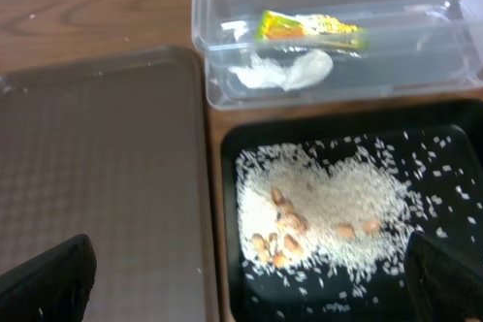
find the forward offset of the snack wrapper located at (281, 26) from the fingertips along the gripper's axis
I need it in centimetres.

approximately 34.2cm

My fingers vs the snack wrapper located at (281, 26): how far apart, left to right in centimetres?

right 4.5cm

Would you say the black tray located at (480, 151) is less than 20cm from the gripper's fingertips? Yes or no?

no

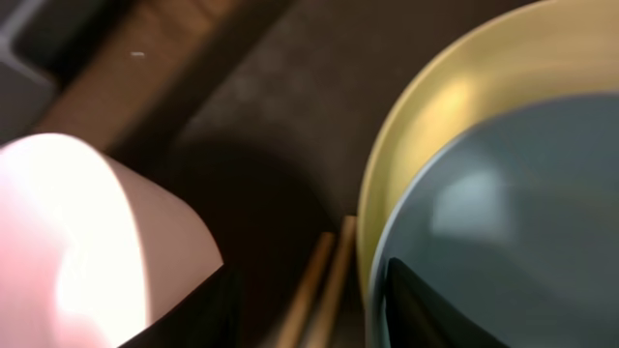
find the forward offset of the light blue bowl located at (501, 230) from the fingertips along the gripper's axis
I need it in centimetres.

approximately 2.0cm

My fingers vs the light blue bowl located at (501, 230): how far apart, left to right in centimetres?

right 6.9cm

